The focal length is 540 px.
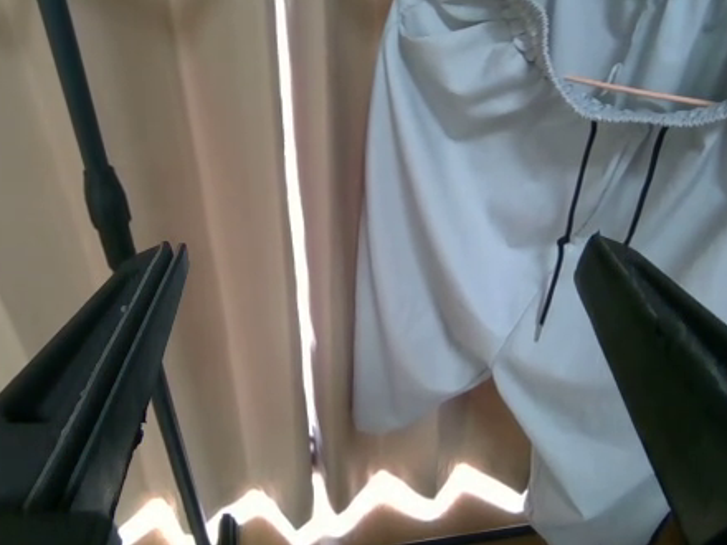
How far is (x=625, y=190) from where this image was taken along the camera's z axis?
1.598ft

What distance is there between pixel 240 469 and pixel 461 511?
1.554ft

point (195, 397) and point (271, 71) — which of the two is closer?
point (271, 71)

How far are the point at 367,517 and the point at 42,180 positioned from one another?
0.888 meters

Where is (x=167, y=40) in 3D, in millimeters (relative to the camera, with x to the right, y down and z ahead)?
(-227, -268, 620)

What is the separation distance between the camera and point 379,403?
90.1 centimetres

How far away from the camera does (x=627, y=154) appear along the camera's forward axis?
46.7 cm

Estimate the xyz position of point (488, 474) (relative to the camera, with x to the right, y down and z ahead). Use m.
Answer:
(0.265, 0.435, 1.172)

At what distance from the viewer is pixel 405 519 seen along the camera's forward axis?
44.64 inches

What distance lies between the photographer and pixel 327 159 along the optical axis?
25.90 inches

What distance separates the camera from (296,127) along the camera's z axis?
64.8 centimetres

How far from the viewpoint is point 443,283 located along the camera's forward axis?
647 millimetres

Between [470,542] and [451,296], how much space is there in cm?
69.0

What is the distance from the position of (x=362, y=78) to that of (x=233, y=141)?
0.569 ft

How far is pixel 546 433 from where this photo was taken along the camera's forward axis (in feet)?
2.040

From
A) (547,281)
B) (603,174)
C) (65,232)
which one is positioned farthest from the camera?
(65,232)

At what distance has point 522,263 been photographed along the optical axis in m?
0.597

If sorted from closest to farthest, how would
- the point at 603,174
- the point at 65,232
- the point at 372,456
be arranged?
the point at 603,174, the point at 65,232, the point at 372,456

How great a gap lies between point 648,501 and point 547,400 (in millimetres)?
194

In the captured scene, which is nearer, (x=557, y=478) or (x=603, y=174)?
(x=603, y=174)

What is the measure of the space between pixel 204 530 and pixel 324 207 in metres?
0.546

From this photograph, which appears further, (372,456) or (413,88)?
(372,456)

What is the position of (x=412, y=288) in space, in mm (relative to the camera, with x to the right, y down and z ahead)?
(60, 20, 701)
